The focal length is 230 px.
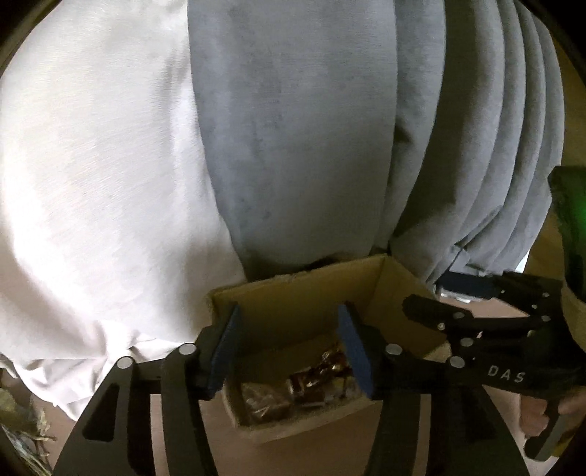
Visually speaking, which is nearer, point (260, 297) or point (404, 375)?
point (404, 375)

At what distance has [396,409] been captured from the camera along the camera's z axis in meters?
0.048

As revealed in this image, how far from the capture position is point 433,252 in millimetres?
246

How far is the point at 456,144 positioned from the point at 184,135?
25.8 centimetres

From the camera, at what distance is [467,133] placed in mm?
157

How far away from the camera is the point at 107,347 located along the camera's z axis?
0.237 metres

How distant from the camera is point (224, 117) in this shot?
6.31 inches

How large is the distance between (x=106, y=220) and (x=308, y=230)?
0.585ft

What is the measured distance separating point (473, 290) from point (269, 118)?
0.716 ft

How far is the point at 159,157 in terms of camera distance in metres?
0.120

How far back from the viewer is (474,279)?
5.50 inches

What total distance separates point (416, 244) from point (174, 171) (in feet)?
0.900

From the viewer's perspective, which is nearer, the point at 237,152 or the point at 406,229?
the point at 237,152

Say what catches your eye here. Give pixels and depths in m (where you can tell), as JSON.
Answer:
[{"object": "floor", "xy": [293, 458]}, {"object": "white curtain", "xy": [92, 183]}, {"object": "grey curtain", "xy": [311, 128], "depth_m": 0.154}, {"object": "open cardboard box", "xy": [293, 293], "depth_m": 0.260}]

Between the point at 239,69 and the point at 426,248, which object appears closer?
the point at 239,69

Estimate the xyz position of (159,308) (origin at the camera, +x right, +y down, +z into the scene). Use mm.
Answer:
(-118, 54, 172)

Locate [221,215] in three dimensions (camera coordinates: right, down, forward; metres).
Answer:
(-0.068, -0.033, 0.211)

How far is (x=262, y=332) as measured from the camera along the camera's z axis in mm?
282
